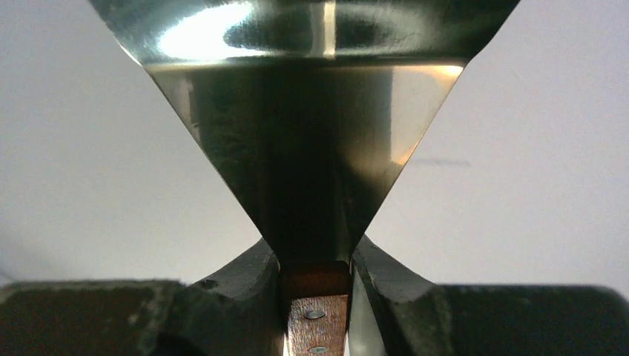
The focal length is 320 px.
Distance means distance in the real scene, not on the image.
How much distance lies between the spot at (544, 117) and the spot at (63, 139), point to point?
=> I get 33.4cm.
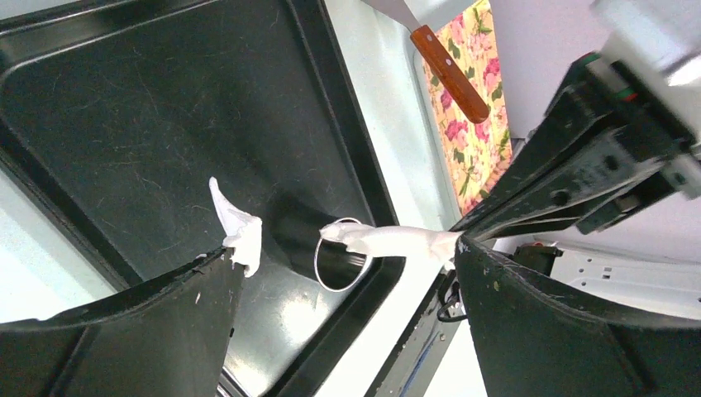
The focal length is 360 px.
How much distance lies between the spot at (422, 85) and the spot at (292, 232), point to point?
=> I get 25.4cm.
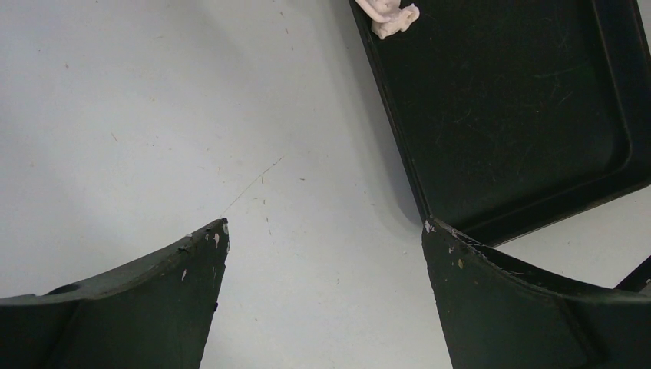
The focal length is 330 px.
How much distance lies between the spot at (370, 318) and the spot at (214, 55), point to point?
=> I get 27.0cm.
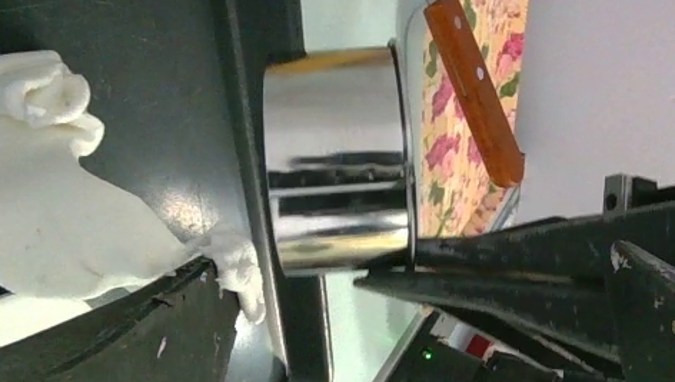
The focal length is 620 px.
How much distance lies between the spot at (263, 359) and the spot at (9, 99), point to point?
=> I get 23.1cm.
